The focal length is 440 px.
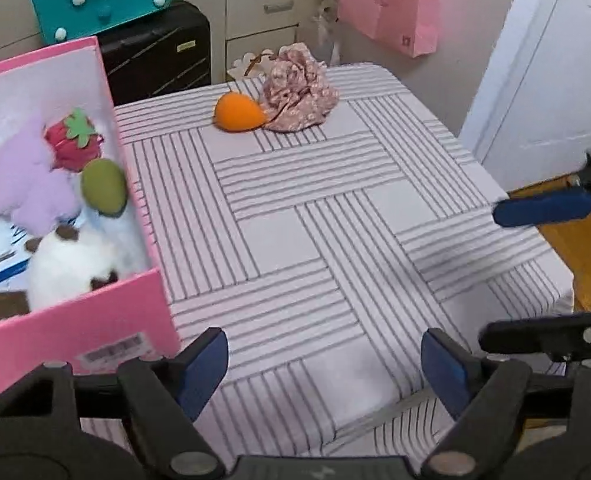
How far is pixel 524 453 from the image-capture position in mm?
56

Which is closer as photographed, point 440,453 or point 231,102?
point 440,453

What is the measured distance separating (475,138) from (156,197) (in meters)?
0.909

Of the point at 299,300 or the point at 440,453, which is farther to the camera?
the point at 299,300

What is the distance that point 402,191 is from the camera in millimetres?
424

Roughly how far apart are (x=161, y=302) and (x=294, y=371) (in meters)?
0.114

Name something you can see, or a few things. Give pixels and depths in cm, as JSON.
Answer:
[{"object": "purple plush toy", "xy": [22, 180], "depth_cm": 30.6}, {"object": "pink box", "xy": [22, 348], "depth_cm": 20.3}, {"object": "red strawberry", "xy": [72, 144], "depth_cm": 37.2}, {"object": "pink flowery scrunchie", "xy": [300, 95], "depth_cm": 45.6}, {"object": "white fluffy toy", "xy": [72, 268], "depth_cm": 25.5}, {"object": "small orange ball", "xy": [238, 112], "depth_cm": 43.2}]

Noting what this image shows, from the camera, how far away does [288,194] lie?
1.331 feet

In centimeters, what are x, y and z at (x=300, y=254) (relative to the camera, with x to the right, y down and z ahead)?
(0.4, 1.2, 36.6)

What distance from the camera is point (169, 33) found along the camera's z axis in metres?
0.851

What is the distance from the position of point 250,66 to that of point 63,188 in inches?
43.57

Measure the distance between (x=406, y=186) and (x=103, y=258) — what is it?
293mm

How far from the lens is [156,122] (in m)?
0.451

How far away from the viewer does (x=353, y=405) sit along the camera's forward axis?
290 millimetres

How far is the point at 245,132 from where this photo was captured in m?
0.454

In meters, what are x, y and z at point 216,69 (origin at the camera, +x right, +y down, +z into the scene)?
(-0.247, -0.522, 1.272)

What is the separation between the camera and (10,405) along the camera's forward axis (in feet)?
0.237

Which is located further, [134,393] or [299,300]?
[299,300]
